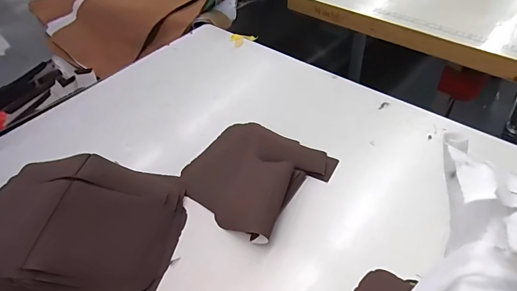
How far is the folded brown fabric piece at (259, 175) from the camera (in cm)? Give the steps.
Edge pixels: (216, 224), (298, 142)
Actual size ≈ 13.0 cm
Size in the image = √((298 - 216)² + (224 - 142)²) = 116 px
Focal length ≈ 370 px
Distance from the camera = focal length · actual size / size in the image = 370 · 13.0 / 116 = 41.5 cm
